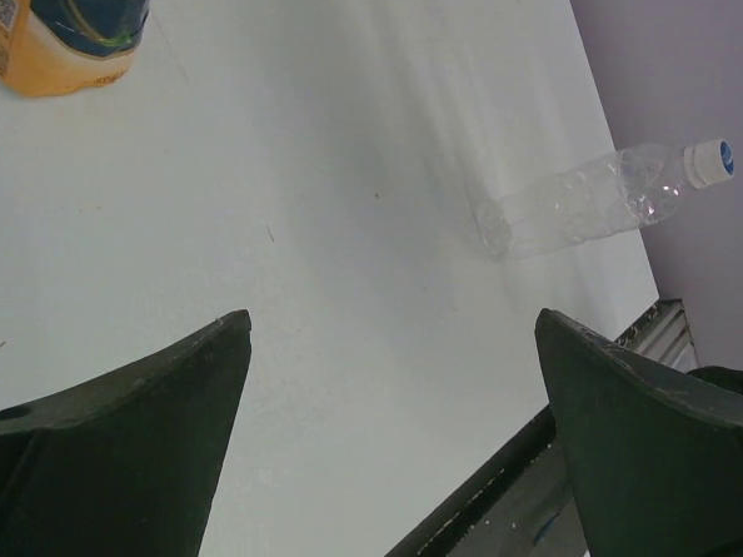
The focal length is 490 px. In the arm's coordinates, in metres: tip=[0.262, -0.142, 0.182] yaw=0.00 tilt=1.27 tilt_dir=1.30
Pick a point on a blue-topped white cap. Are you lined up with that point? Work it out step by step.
Blue-topped white cap: pixel (709, 159)
Spot straight below the gripper: (191, 358)
Gap right in the image ≈ 0.269 m
Gap up in the image ≈ 0.136 m
Image right, in the arm's axes = (cos(yaw), sin(yaw)) = (cos(0.00), sin(0.00)) = (1.000, 0.000)
Image up, in the arm's axes = (-sin(yaw), cos(yaw)) = (0.000, 1.000)
Move = gap right * image right + gap up * image up = 0.269 * (1.000, 0.000) + 0.136 * (0.000, 1.000) = (0.269, 0.136) m
New position = tip + move = (0.262, -0.142) + (0.269, 0.136) = (0.531, -0.006) m
Distance to move = sqrt(0.269^2 + 0.136^2) = 0.301 m
Lined up (within 0.02 m)? 0.301 >= 0.02, so no
